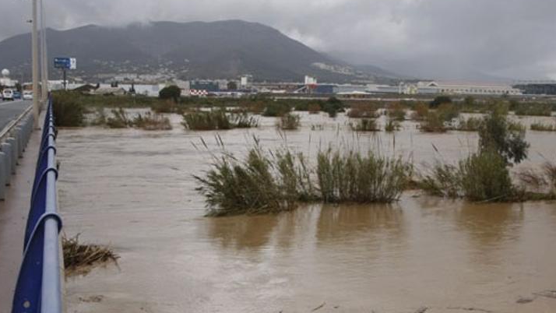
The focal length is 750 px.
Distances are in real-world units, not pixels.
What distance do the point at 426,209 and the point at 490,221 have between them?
1.52 meters

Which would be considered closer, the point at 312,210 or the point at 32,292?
the point at 32,292

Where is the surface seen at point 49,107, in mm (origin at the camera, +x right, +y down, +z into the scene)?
(-6874, -1488, 22536)

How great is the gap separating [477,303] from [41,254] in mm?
5863

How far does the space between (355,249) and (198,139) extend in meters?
22.1

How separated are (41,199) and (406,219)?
9.46 m

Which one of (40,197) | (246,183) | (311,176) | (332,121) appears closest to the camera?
(40,197)

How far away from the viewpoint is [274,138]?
32.9 meters

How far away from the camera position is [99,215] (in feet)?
43.4

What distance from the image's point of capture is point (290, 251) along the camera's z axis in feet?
34.8

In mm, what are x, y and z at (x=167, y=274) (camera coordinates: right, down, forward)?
(-1333, 1416, 9047)

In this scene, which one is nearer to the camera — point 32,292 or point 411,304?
point 32,292

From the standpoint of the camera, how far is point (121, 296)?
26.2 ft

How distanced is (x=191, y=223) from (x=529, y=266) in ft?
18.1

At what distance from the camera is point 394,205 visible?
47.9 ft

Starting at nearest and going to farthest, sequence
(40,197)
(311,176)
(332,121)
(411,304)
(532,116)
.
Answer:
(40,197) → (411,304) → (311,176) → (332,121) → (532,116)

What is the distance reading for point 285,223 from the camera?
12.7 metres

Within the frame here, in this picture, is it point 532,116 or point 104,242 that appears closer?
point 104,242

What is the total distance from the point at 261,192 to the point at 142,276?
5.04 meters

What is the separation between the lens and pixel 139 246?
10.6 m

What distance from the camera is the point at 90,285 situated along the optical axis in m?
8.39

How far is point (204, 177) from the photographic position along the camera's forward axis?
60.0 feet

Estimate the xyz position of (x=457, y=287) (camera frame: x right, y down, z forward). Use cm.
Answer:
(205, 150, 861)
